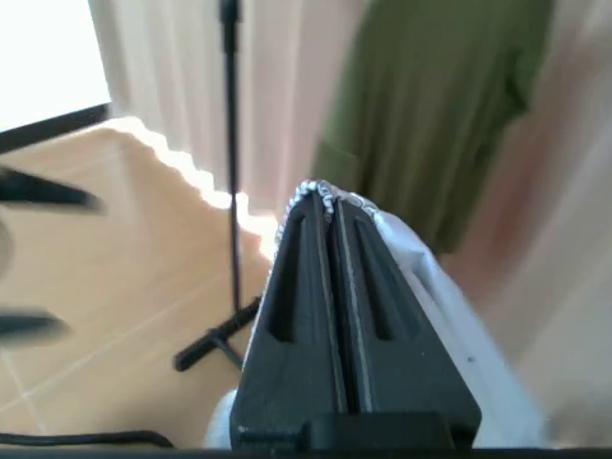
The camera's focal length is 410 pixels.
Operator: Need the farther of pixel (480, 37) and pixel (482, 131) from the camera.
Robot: Pixel (482, 131), I'd say.
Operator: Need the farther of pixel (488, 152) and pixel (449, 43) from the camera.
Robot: Pixel (488, 152), I'd say.
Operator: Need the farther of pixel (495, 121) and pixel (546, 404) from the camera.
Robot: Pixel (546, 404), I'd say.
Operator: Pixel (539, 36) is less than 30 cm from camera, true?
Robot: No
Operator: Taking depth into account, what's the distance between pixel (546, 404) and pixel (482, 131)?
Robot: I'd say 59.1 cm.
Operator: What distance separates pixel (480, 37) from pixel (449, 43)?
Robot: Approximately 3.7 cm.
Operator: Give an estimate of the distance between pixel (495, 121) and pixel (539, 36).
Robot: It comes to 11.8 cm.
